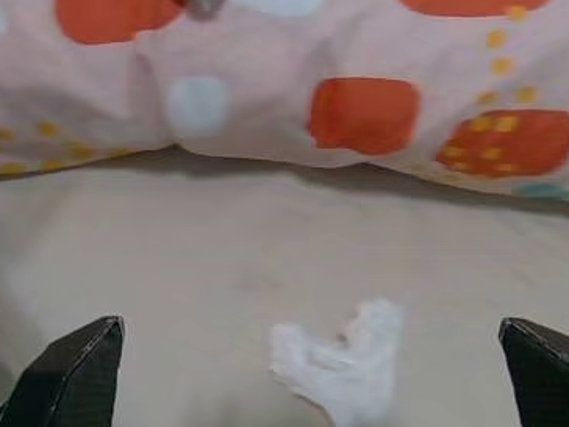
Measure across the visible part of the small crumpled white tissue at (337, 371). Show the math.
Real size ≈ 6.7 cm
Edge pixels: (285, 385), (398, 355)
Size in the image = √((398 − 285)² + (385 − 355)²) = 117 px
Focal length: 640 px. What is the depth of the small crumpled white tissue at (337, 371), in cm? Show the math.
Distance = focal length × real size / size in the image = 640 × 6.7 / 117 = 36.6 cm
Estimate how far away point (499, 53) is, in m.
0.328
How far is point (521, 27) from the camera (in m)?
0.328
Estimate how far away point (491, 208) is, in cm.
42.1
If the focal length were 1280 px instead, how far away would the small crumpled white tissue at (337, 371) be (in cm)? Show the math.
Distance = focal length × real size / size in the image = 1280 × 6.7 / 117 = 73.3 cm
